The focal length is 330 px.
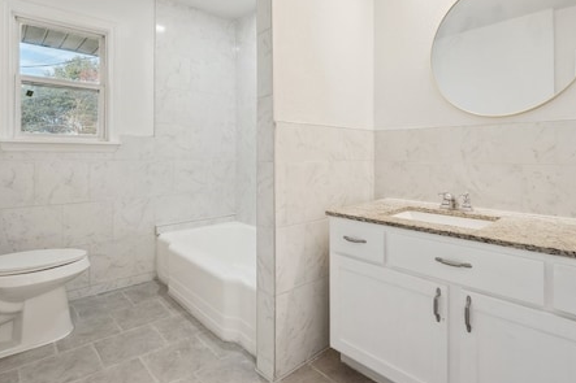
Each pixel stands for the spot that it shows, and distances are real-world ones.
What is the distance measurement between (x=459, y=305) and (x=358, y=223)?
21.0 inches

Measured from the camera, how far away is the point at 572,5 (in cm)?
140

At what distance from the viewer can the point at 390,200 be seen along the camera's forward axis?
6.81 ft

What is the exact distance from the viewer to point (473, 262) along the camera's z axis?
3.93 ft

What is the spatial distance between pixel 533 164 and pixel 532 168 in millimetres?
19

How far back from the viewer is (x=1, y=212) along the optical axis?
240 centimetres

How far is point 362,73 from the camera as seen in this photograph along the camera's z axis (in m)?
2.08

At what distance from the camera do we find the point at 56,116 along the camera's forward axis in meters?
2.64

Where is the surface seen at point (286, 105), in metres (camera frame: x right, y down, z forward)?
(0.00, -0.43, 1.66)

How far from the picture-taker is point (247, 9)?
317 centimetres

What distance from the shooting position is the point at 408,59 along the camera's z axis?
197 centimetres

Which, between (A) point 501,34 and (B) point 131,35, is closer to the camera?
(A) point 501,34

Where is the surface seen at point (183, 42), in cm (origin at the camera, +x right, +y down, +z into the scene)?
(-95, -139, 310)

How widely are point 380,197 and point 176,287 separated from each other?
169cm

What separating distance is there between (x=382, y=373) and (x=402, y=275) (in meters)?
0.47

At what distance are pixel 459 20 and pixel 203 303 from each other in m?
2.32

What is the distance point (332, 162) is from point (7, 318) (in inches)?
81.0

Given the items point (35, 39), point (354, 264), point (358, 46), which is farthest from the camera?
point (35, 39)

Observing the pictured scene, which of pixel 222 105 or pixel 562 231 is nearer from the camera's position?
pixel 562 231

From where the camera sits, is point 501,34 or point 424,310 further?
point 501,34

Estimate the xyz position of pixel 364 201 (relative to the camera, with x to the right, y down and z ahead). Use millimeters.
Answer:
(496, 63, 2122)

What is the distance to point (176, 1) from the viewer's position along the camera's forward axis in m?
3.03

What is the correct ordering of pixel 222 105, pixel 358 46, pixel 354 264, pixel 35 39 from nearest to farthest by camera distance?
pixel 354 264 < pixel 358 46 < pixel 35 39 < pixel 222 105
